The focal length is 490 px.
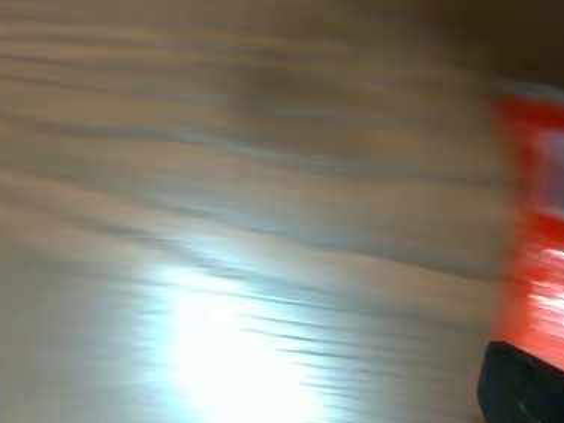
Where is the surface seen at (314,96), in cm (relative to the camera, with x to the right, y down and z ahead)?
(1.0, -3.7, 16.0)

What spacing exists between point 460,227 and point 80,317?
148 mm

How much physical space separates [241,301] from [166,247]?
0.034 metres

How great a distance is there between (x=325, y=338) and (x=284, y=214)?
0.048m

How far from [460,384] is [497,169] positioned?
7.5 centimetres

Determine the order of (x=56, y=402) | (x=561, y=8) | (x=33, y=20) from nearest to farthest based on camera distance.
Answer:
(x=561, y=8) < (x=33, y=20) < (x=56, y=402)

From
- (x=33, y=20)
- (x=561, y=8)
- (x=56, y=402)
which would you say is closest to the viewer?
(x=561, y=8)

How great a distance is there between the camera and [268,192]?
0.169 m

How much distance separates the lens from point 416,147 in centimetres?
15.9

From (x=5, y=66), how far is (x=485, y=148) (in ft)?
0.561

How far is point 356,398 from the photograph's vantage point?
18.1cm

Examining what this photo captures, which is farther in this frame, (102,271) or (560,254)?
(102,271)

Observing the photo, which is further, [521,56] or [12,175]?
[12,175]

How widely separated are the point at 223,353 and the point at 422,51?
126 mm

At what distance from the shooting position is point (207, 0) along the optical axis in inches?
6.22

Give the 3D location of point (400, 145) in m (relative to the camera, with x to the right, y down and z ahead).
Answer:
(0.037, -0.021, 0.160)

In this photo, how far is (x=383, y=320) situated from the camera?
173 millimetres

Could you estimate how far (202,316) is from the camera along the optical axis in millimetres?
183

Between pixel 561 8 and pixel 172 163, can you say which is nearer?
pixel 561 8

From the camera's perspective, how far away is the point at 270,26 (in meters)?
0.157

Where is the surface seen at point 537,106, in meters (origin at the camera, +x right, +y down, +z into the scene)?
(0.074, -0.031, 0.152)

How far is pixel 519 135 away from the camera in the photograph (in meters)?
0.154

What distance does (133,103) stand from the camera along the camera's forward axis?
0.555 ft
